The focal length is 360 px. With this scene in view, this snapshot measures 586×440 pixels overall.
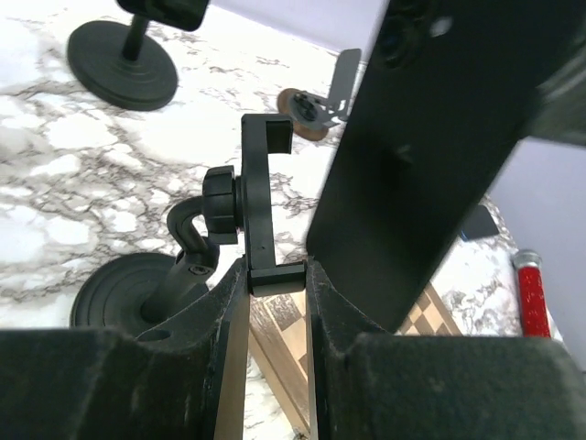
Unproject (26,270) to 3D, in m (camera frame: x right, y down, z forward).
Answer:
(-0.206, 0.035, 0.271)

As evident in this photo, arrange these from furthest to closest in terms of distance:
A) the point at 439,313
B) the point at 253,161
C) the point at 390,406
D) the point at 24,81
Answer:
the point at 439,313 > the point at 24,81 > the point at 253,161 > the point at 390,406

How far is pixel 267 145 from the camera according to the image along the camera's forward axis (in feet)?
0.516

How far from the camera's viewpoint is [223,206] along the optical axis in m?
0.147

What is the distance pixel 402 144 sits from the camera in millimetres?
136

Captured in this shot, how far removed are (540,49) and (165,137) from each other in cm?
36.7

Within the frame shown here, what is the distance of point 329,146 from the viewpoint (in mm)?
558

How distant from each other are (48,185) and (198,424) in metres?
0.314

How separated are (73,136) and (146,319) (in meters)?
0.188

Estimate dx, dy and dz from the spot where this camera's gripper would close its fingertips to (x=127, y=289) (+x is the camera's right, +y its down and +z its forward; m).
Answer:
(-0.133, 0.035, 0.148)

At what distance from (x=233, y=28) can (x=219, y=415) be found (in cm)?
58.4

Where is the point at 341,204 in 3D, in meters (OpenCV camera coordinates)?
(0.021, -0.009, 0.168)

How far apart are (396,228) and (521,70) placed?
0.221ft

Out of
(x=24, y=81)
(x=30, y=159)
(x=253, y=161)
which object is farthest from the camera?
(x=24, y=81)

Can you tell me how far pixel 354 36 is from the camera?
0.696 m

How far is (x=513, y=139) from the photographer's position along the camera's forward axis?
0.339 ft

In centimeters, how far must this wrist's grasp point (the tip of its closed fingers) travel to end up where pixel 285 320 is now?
21.8

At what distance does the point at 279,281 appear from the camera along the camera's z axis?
13.4cm

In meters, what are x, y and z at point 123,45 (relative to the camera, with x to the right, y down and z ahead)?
(-0.188, -0.195, 0.387)

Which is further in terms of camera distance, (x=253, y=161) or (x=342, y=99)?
(x=342, y=99)

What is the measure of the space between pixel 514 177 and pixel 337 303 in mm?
895

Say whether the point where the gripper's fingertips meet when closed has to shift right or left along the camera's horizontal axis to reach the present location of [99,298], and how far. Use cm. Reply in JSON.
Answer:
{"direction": "left", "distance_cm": 14.9}

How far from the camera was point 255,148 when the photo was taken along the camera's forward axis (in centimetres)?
14.6

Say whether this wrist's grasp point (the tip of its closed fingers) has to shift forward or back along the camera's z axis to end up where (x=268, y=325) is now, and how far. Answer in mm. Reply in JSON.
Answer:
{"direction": "forward", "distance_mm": 191}

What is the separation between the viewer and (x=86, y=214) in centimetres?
31.2

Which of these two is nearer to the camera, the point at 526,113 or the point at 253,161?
the point at 526,113

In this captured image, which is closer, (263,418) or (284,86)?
(263,418)
